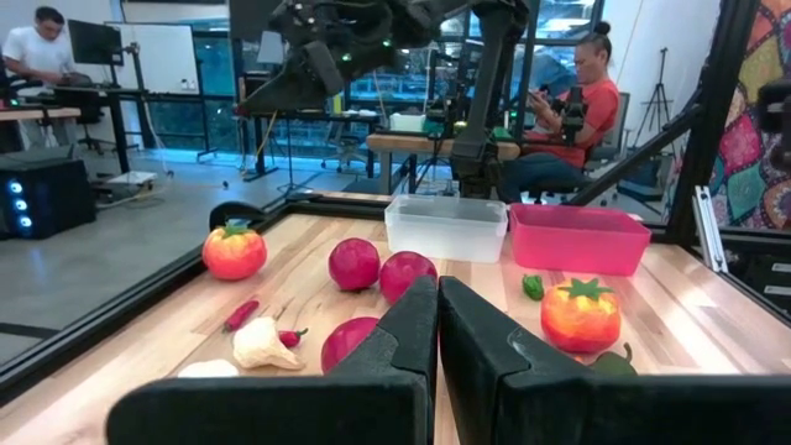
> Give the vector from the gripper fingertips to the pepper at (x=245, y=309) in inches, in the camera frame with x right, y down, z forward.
(-7.1, 2.9, 13.1)
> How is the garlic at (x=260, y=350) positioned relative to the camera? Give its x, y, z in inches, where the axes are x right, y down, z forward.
(-4.8, 4.3, 13.8)
